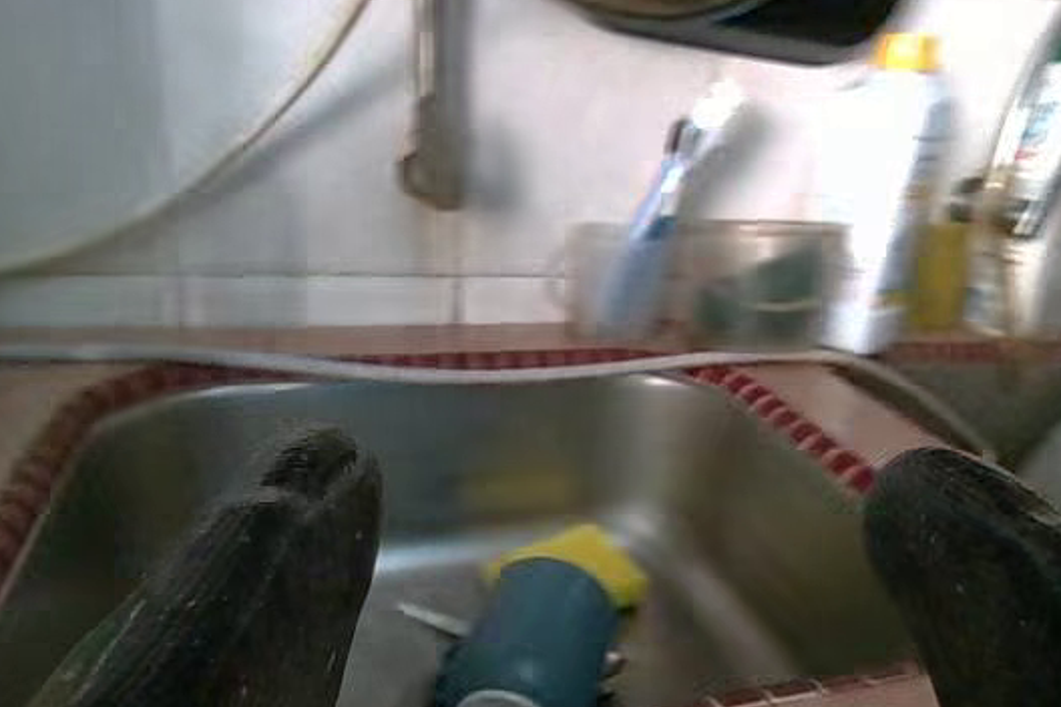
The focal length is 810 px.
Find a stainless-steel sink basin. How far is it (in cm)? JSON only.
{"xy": [768, 593], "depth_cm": 50.6}
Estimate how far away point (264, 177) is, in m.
0.536
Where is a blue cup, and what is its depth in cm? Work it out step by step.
Pixel: (527, 669)
Edges: (467, 638), (603, 673)
Span in pixels = sqrt((603 - 467)**2 + (673 - 638)**2) = 140 px
True span ~ 7.7 cm
Depth = focal length * true span / span in pixels = 810 * 7.7 / 140 = 44.5 cm
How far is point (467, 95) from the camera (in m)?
0.555
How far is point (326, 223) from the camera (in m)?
0.560
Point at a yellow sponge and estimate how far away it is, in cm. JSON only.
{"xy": [585, 547], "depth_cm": 57.9}
